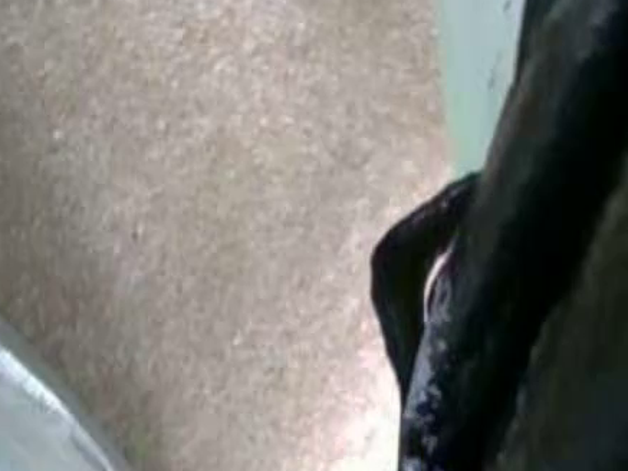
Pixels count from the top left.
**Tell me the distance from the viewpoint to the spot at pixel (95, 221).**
about 356 mm

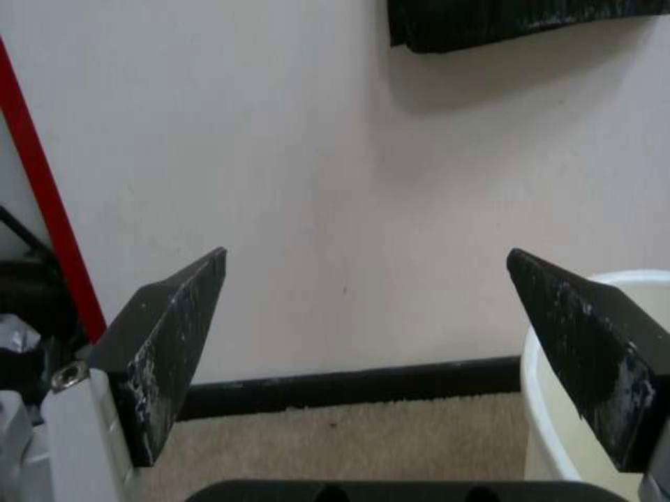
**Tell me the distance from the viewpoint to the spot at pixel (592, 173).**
about 426 mm

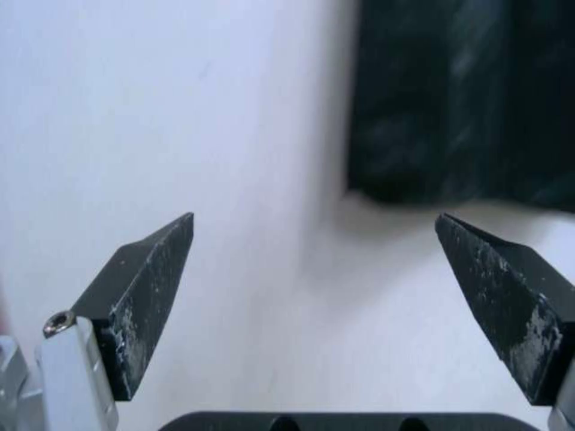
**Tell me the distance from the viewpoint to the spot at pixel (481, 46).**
about 265 mm

